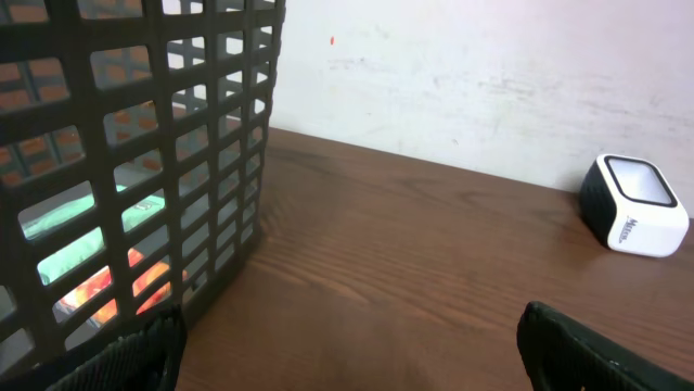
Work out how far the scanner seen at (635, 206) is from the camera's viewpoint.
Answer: 41.5 cm.
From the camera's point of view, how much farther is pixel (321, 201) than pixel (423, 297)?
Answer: 12.4 cm.
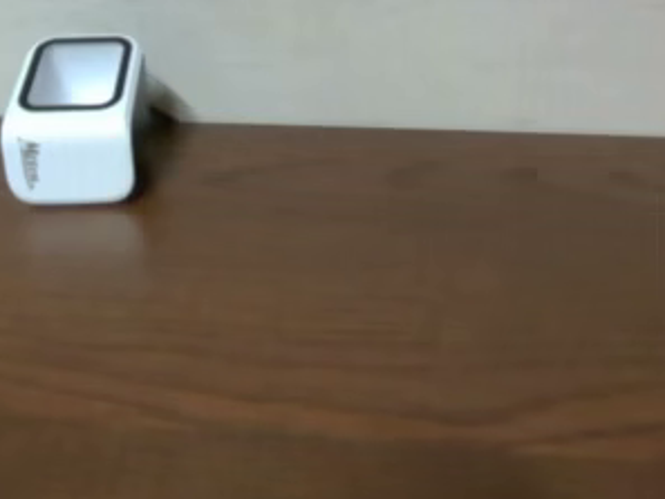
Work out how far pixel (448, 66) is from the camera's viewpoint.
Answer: 57.5 cm.
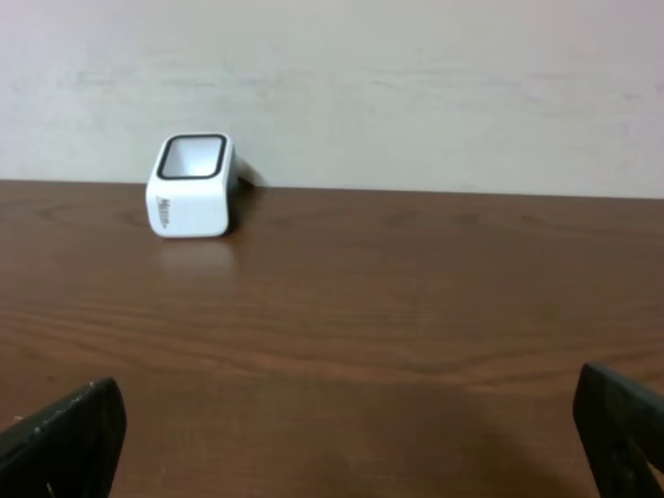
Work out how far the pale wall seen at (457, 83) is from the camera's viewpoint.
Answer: 52.7 cm.
